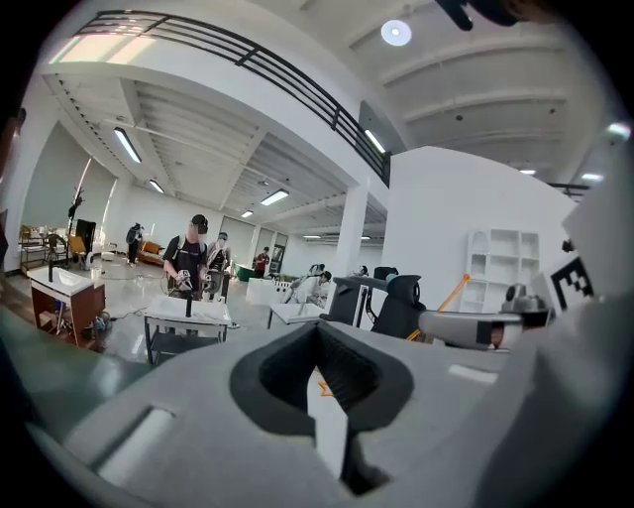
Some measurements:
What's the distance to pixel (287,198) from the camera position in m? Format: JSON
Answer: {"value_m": 3.8}
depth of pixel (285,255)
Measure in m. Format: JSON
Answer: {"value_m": 5.4}
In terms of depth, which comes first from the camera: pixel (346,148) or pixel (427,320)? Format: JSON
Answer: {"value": "pixel (427,320)"}
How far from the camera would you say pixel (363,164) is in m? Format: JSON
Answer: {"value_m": 2.1}
